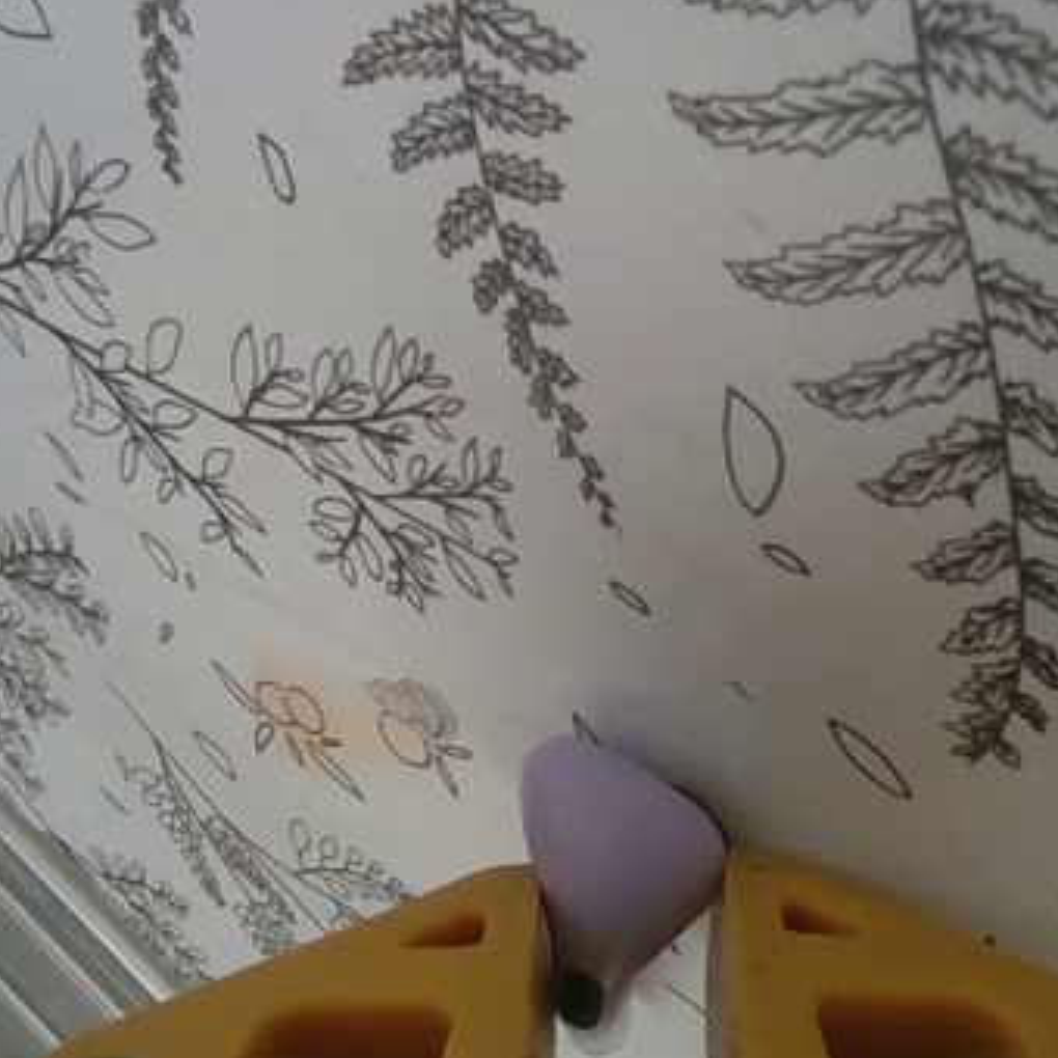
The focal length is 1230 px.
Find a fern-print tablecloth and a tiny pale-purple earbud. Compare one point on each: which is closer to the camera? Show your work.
Fern-print tablecloth: pixel (1028, 203), depth ≈ 6.1 cm
Tiny pale-purple earbud: pixel (617, 847), depth ≈ 8.6 cm
Depths: 6.1 < 8.6
Answer: fern-print tablecloth
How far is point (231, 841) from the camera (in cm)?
13.4
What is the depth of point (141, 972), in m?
0.165
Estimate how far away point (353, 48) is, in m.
0.079
